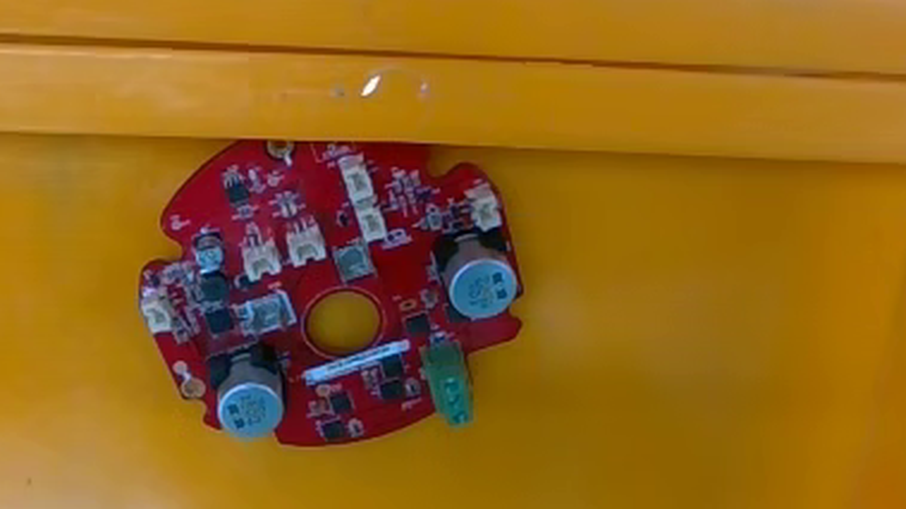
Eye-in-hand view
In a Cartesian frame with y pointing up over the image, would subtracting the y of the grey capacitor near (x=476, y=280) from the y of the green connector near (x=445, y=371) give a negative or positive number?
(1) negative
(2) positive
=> 1
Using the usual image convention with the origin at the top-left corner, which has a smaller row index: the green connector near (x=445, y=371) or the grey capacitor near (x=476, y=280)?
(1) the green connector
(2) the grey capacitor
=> 2
